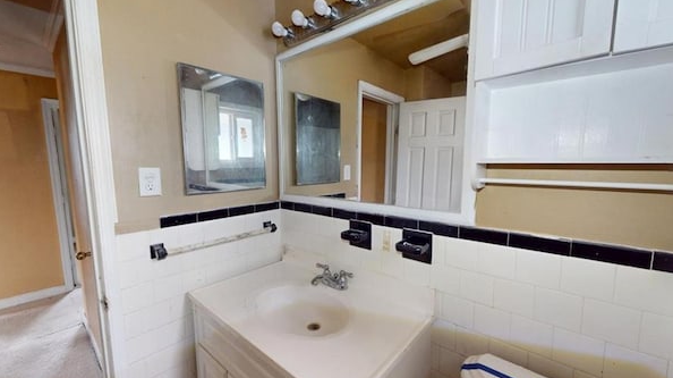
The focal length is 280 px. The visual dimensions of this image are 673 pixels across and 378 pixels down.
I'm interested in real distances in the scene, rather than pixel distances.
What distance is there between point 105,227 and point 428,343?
1.34 metres

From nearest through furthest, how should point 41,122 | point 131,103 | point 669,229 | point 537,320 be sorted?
point 669,229
point 537,320
point 131,103
point 41,122

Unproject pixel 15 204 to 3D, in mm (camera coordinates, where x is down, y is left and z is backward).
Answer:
(147, 2954, -2645)

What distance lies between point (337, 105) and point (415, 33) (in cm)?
57

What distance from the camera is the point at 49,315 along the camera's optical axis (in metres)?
2.53

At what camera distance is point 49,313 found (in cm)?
255

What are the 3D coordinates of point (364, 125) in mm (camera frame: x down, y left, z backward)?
(-344, -152, -1544)

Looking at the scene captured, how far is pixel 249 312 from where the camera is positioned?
1155mm

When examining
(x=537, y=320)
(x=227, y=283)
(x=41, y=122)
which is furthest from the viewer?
(x=41, y=122)

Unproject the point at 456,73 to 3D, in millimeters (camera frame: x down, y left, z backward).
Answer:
(-426, -442, -1047)

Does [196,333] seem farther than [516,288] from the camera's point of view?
Yes

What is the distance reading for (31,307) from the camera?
2.67 m

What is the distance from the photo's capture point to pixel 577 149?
31.5 inches

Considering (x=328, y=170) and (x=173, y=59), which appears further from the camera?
(x=328, y=170)

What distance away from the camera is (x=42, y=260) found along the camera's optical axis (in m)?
2.82

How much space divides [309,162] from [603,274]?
4.41 feet

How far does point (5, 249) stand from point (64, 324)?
38.7 inches

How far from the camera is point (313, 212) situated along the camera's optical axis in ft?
5.08

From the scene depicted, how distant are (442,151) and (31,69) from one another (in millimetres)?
3634

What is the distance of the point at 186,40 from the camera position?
4.26 feet

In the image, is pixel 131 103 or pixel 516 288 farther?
pixel 131 103

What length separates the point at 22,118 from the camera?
2616 mm

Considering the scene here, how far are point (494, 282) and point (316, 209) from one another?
0.89 meters
